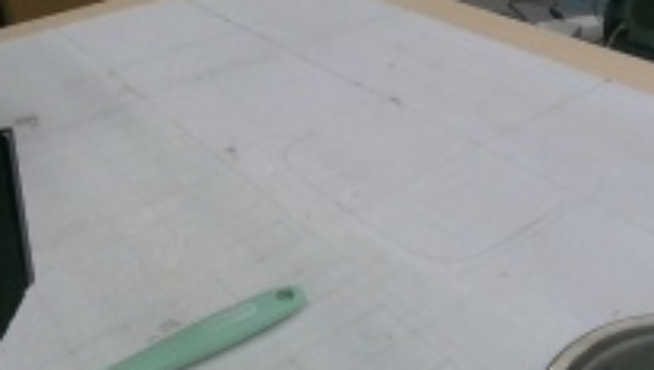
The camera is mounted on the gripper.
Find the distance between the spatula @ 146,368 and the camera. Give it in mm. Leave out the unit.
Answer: 276
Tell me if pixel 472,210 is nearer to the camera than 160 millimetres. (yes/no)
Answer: no
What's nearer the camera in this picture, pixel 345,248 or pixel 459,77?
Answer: pixel 345,248
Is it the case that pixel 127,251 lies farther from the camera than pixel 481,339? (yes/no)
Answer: yes
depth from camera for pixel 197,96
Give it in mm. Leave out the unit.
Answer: 487
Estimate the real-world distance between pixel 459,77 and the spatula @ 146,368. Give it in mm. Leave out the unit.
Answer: 312
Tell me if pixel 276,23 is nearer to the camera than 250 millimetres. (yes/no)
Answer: no
